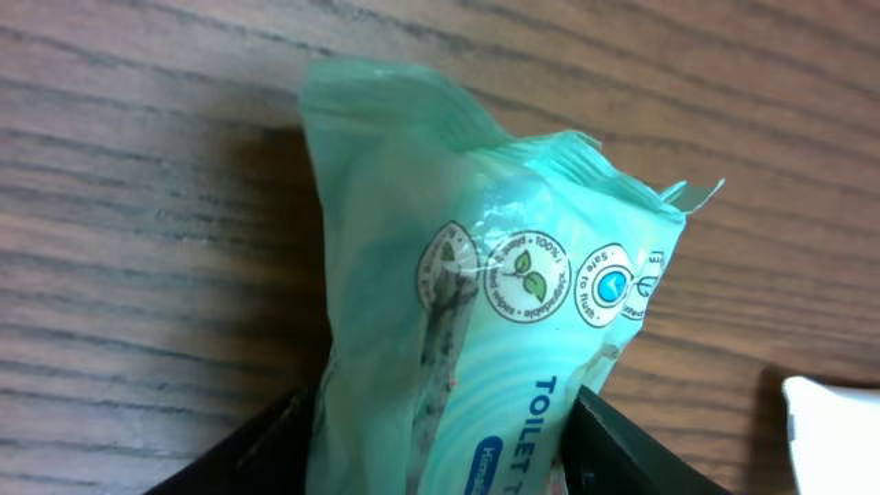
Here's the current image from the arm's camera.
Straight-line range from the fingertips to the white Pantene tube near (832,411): 13 cm.
